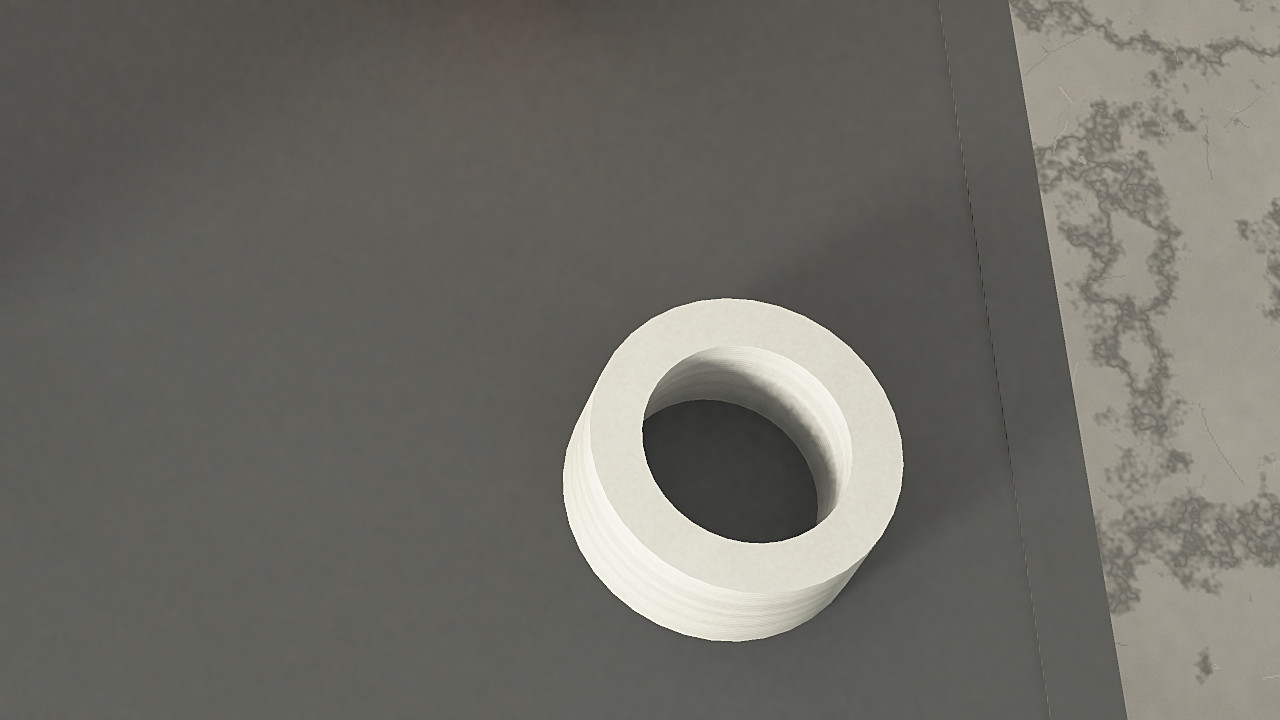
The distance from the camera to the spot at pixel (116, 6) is 54 cm.
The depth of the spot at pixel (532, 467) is 52 cm.
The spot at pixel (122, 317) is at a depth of 52 cm.
